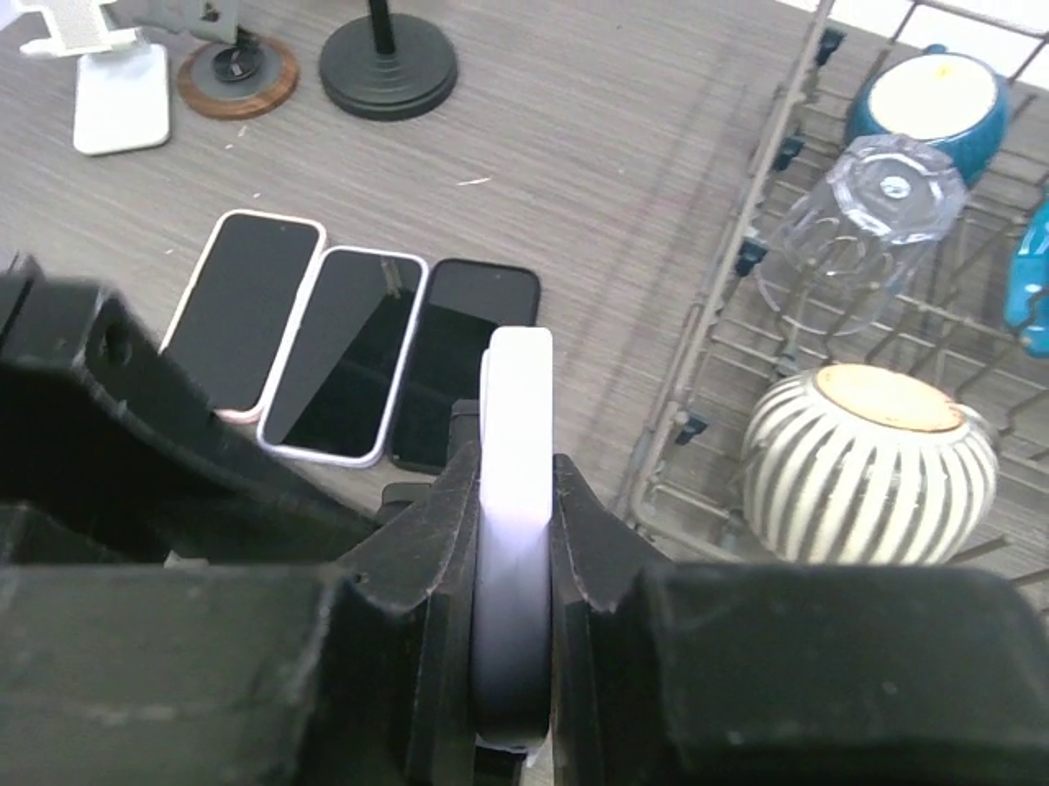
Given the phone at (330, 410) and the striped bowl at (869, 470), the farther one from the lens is the phone.
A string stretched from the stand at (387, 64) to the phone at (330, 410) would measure 29.4 cm.
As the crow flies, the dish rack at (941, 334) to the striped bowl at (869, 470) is 23.0 cm.
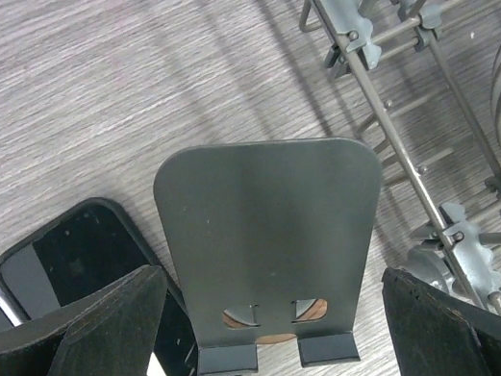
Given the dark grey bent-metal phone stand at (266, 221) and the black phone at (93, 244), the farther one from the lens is the black phone.
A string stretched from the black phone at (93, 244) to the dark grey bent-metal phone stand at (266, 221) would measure 12.9 cm.
